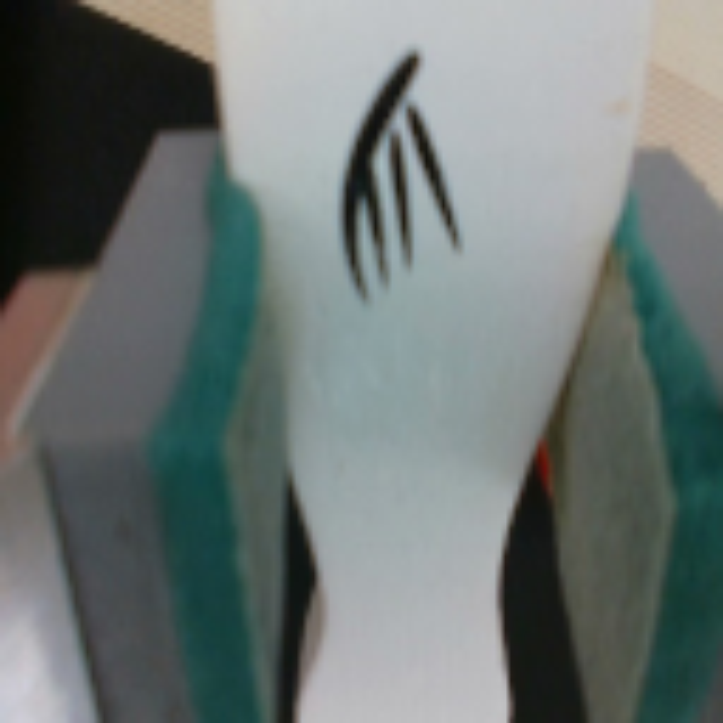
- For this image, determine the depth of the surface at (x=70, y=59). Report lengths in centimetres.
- I'd say 21.6 cm.
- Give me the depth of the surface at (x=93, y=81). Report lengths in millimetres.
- I'd estimate 217 mm.
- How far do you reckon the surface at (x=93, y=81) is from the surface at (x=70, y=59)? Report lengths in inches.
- ~0.3 in
